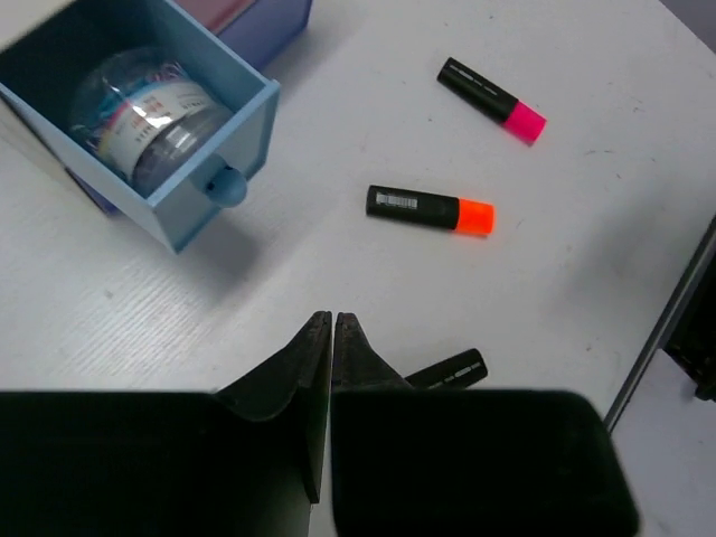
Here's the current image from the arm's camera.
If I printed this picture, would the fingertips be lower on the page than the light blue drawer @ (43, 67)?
yes

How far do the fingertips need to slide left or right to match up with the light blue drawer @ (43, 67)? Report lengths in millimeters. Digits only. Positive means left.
+118

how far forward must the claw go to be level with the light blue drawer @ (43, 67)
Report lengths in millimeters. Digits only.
91

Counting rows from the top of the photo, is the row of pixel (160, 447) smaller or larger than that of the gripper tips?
larger

